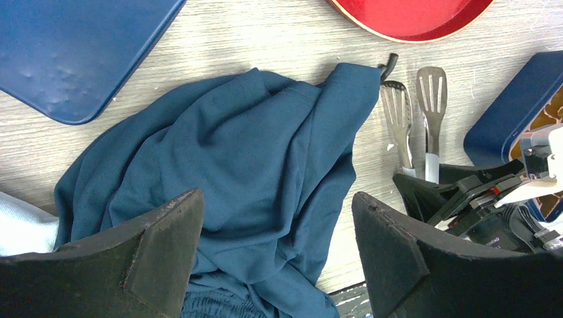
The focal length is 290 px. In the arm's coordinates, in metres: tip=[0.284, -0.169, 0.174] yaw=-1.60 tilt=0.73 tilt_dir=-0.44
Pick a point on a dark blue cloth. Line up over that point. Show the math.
Dark blue cloth: pixel (245, 136)
Spot straight below the gripper: (236, 156)
Offset right in the image ~ 0.010 m
Offset up in the image ~ 0.016 m
Image right, in the arm's axes = (cos(yaw), sin(yaw)) = (cos(-1.60), sin(-1.60)) = (-0.029, -1.000)
Image up, in the arm's axes = (-sin(yaw), cos(yaw)) = (1.000, -0.029)
Move = offset right * image right + offset up * image up = 0.010 * (-0.029, -1.000) + 0.016 * (1.000, -0.029) = (0.016, -0.010) m
New position = tip + move = (0.284, -0.169) + (0.016, -0.010) = (0.300, -0.179) m
Length of the move = sqrt(0.016**2 + (-0.010)**2) = 0.019 m
Already lined up (within 0.02 m)? 0.019 < 0.02, so yes
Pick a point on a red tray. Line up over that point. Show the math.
Red tray: pixel (409, 21)
Spot straight below the gripper: (236, 156)
Offset right in the image ~ 0.209 m
Offset up in the image ~ 0.135 m
Image right, in the arm's axes = (cos(yaw), sin(yaw)) = (cos(-1.60), sin(-1.60)) = (-0.029, -1.000)
Image up, in the arm's axes = (-sin(yaw), cos(yaw)) = (1.000, -0.029)
Move = offset right * image right + offset up * image up = 0.209 * (-0.029, -1.000) + 0.135 * (1.000, -0.029) = (0.129, -0.213) m
New position = tip + move = (0.284, -0.169) + (0.129, -0.213) = (0.413, -0.382) m
Length of the move = sqrt(0.129**2 + (-0.213)**2) = 0.249 m
Already lined up (within 0.02 m)? 0.249 >= 0.02, so no
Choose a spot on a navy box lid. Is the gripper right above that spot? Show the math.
Navy box lid: pixel (77, 44)
Spot straight below the gripper: (236, 156)
Offset right in the image ~ -0.118 m
Offset up in the image ~ 0.093 m
Image right, in the arm's axes = (cos(yaw), sin(yaw)) = (cos(-1.60), sin(-1.60)) = (-0.029, -1.000)
Image up, in the arm's axes = (-sin(yaw), cos(yaw)) = (1.000, -0.029)
Move = offset right * image right + offset up * image up = -0.118 * (-0.029, -1.000) + 0.093 * (1.000, -0.029) = (0.096, 0.115) m
New position = tip + move = (0.284, -0.169) + (0.096, 0.115) = (0.380, -0.054) m
Length of the move = sqrt(0.096**2 + 0.115**2) = 0.150 m
Lined up (within 0.02 m)? 0.150 >= 0.02, so no
